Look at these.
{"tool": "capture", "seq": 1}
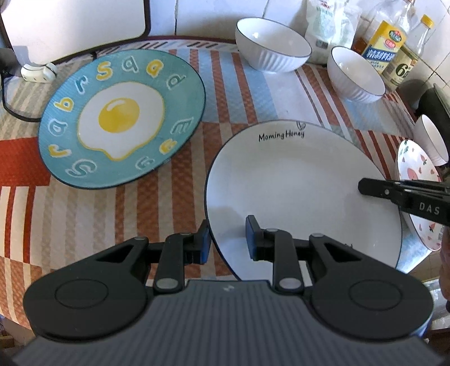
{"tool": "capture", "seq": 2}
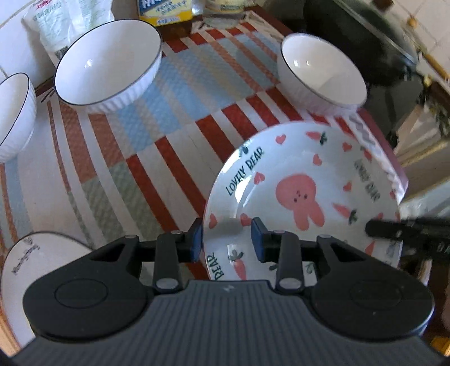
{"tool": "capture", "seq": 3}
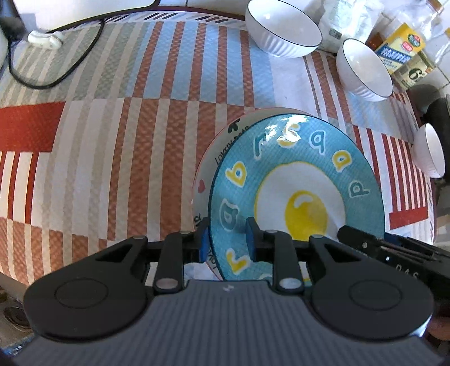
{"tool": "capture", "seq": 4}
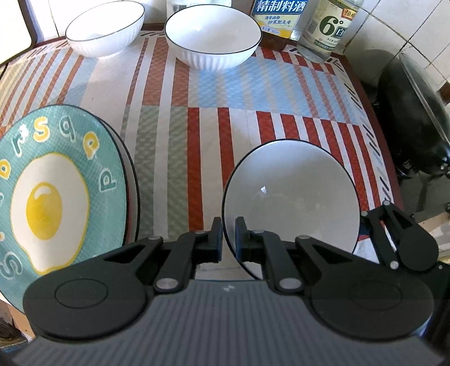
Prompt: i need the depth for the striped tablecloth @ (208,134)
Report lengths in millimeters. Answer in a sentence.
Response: Its depth is about 215 mm.

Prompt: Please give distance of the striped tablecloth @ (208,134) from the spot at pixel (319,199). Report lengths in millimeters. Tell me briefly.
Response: Approximately 128 mm.

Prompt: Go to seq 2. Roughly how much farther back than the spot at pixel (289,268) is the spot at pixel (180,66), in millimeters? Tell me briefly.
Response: Looks like 159 mm.

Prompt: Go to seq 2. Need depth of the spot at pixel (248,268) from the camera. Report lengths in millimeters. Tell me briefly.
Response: Estimated at 154 mm.

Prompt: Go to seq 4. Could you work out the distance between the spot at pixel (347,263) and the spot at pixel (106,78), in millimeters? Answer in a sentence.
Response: My estimate is 294 mm.

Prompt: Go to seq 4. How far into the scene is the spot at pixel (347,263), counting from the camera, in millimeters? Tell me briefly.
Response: 66 mm, roughly.

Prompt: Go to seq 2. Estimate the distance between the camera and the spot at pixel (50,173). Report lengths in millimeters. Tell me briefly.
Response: 170 mm from the camera.

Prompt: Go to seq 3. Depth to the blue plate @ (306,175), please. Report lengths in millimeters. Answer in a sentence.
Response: I'd estimate 192 mm.

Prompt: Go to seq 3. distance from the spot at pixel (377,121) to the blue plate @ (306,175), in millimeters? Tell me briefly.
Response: Close to 245 mm.

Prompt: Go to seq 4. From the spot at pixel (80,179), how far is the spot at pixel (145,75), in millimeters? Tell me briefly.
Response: Close to 151 mm.

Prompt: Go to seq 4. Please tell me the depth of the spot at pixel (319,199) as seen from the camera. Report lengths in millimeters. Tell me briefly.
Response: About 179 mm.

